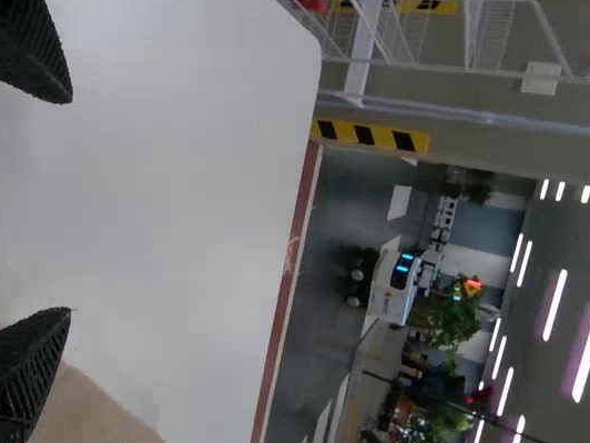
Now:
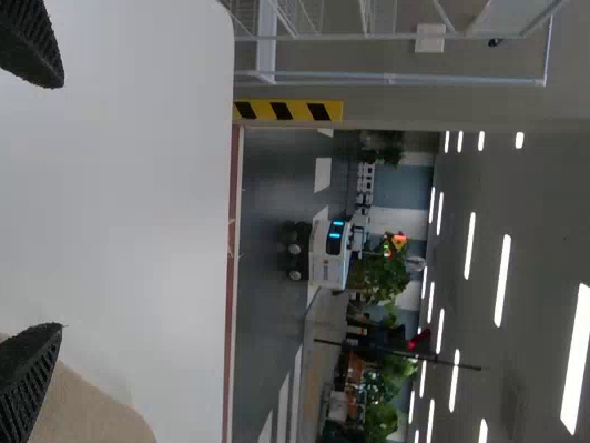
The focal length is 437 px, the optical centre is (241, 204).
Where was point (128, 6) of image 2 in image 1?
[213, 36]
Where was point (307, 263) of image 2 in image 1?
[368, 292]
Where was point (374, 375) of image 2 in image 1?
[422, 422]
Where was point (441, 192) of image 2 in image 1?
[530, 241]
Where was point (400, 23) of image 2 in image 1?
[508, 60]
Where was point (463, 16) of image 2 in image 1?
[583, 58]
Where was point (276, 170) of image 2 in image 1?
[351, 192]
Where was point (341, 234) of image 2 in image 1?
[408, 268]
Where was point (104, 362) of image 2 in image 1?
[136, 380]
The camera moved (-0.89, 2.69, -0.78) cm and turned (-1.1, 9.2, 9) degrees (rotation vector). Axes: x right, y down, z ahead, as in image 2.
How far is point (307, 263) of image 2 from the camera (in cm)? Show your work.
Match in image 1: (368, 292)
Lens distortion: small
Corrected for the turn = (368, 292) rotated by (1.1, -9.2, -9) degrees = (306, 266)
Shift in y = 266 - 263 = 3 px, too small to triangulate
Depth: about 515.0 cm
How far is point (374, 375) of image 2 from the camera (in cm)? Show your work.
Match in image 1: (422, 422)
Lens distortion: small
Corrected for the turn = (422, 422) rotated by (1.1, -9.2, -9) degrees = (372, 376)
Shift in x = 372 - 374 = -2 px, too small to triangulate
Depth: about 908.2 cm
